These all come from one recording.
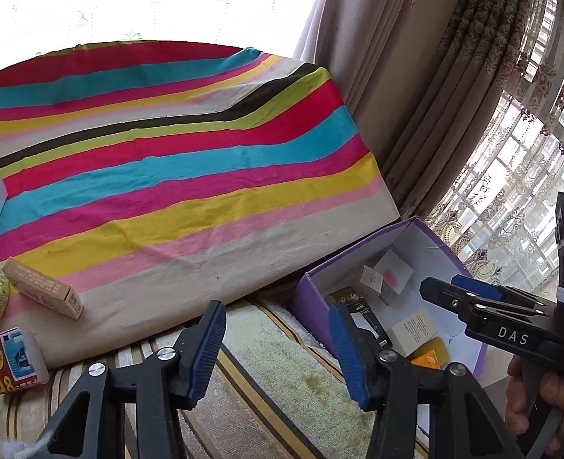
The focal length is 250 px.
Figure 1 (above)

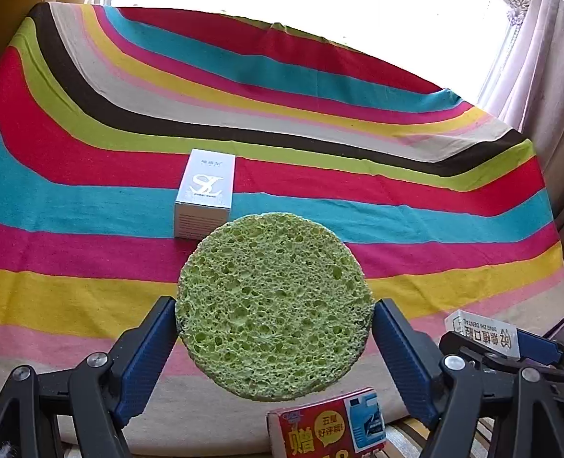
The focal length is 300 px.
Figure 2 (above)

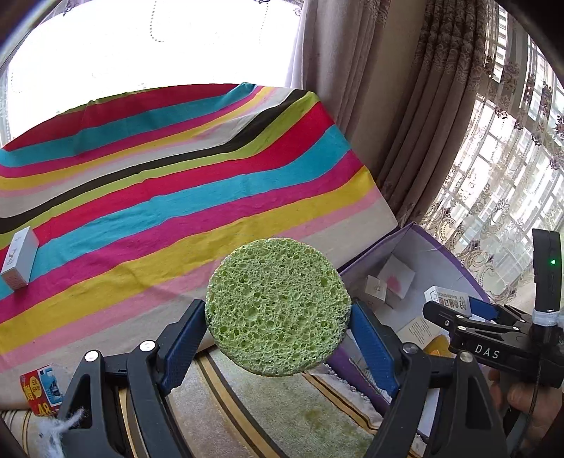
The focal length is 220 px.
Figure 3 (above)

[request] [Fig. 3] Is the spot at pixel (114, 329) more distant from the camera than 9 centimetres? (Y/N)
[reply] Y
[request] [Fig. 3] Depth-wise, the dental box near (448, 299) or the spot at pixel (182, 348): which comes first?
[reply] Out of the dental box near (448, 299) and the spot at pixel (182, 348), closest to the camera is the spot at pixel (182, 348).
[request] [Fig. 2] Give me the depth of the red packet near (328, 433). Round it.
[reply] In camera coordinates, the red packet near (328, 433) has a depth of 12 centimetres.
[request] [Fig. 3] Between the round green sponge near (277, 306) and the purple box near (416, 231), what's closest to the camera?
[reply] For the round green sponge near (277, 306) versus the purple box near (416, 231), closer to the camera is the round green sponge.
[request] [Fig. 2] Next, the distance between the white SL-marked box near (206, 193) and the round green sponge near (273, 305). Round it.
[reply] A string stretched from the white SL-marked box near (206, 193) to the round green sponge near (273, 305) would measure 13 centimetres.
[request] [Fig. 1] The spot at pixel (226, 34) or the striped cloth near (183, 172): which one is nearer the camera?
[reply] For the spot at pixel (226, 34) versus the striped cloth near (183, 172), closer to the camera is the striped cloth near (183, 172).
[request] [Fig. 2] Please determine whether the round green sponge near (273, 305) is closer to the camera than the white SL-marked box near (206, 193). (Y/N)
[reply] Y
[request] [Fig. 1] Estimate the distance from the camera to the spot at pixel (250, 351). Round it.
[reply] Measured from the camera, the spot at pixel (250, 351) is 15 centimetres away.
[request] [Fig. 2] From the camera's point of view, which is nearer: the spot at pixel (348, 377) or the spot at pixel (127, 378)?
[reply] Depth-wise, of the spot at pixel (348, 377) and the spot at pixel (127, 378), the nearer is the spot at pixel (127, 378).
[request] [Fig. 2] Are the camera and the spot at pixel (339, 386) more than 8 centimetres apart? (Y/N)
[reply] Y
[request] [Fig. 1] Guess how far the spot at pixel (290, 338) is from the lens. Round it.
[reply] Looking through the camera, the spot at pixel (290, 338) is about 18 centimetres away.
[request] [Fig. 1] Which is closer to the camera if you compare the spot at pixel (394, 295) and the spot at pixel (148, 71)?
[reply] Checking the spot at pixel (394, 295) against the spot at pixel (148, 71), the one with less depth is the spot at pixel (394, 295).
